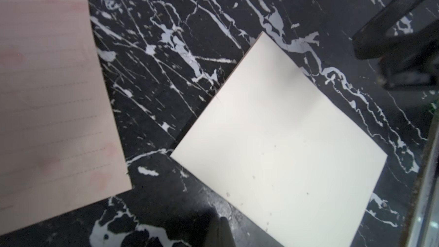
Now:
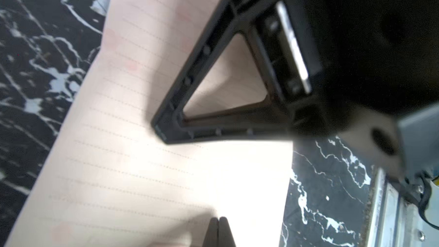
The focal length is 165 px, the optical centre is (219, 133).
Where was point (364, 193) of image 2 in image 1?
[410, 179]
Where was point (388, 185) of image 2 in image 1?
[438, 178]
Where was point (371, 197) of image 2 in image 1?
[418, 187]
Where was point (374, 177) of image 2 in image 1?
[423, 168]
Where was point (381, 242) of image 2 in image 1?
[428, 231]
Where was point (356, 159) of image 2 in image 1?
[403, 144]
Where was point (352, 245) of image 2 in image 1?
[395, 225]
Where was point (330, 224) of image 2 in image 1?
[373, 199]
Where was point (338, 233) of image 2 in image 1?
[381, 209]
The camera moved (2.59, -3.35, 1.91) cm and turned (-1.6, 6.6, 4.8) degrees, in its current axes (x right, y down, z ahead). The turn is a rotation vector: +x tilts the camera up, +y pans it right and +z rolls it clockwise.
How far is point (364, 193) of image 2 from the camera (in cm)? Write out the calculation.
In image 1: (410, 179)
Lens distortion: small
With the camera's turn undone = (410, 179) rotated by (1.6, -6.6, -4.8) degrees = (372, 156)
Shift in y = 156 − 193 = -37 px
Pixels from centre = 156 − 133 = 23 px
Depth = (focal length × move down − pixels from centre × move ahead) ÷ shift = (165 × (-3.35) − 23 × 1.91) ÷ (-37) = (-552.75 − 43.93) ÷ (-37) = -596.68 ÷ (-37) = 16.1 cm
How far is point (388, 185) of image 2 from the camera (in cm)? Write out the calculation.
In image 1: (438, 178)
Lens distortion: small
With the camera's turn undone = (438, 178) rotated by (1.6, -6.6, -4.8) degrees = (394, 152)
Shift in y = 152 − 185 = -33 px
Pixels from centre = 152 − 133 = 19 px
Depth = (focal length × move down − pixels from centre × move ahead) ÷ shift = (165 × (-3.35) − 19 × 1.91) ÷ (-33) = (-552.75 − 36.29) ÷ (-33) = -589.04 ÷ (-33) = 17.8 cm
